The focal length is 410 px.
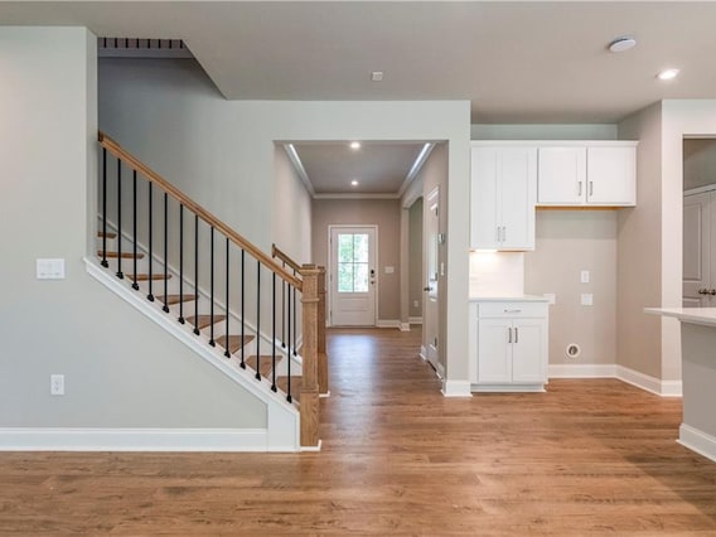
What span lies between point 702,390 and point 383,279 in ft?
19.9

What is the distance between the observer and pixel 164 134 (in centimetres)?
366

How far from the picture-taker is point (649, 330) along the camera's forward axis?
3871 mm

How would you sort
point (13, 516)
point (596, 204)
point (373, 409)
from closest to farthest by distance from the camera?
point (13, 516) < point (373, 409) < point (596, 204)

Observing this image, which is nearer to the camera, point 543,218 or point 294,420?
point 294,420

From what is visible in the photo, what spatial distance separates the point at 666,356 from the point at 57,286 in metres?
4.92

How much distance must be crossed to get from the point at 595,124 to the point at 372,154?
2606 mm

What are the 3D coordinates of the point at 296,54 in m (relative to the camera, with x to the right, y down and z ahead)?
(-0.43, -1.50, 2.87)

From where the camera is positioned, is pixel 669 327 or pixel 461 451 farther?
pixel 669 327

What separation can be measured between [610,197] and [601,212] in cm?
31

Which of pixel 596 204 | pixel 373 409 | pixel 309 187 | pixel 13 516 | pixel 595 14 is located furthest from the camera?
pixel 309 187

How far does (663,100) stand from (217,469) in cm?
469

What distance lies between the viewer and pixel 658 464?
7.94ft

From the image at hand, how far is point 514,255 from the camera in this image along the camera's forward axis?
14.0 ft

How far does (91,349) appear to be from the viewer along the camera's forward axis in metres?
2.60

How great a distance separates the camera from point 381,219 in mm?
8316

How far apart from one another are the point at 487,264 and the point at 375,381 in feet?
5.58

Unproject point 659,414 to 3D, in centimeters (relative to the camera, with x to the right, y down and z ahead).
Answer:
(243, 117, 325)

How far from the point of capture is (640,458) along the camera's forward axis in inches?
98.5

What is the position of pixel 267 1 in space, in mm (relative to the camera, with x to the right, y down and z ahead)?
(-510, -1511, 2310)

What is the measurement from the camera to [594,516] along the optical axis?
1931 mm

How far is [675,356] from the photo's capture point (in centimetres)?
372

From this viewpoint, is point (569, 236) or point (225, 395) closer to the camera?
point (225, 395)
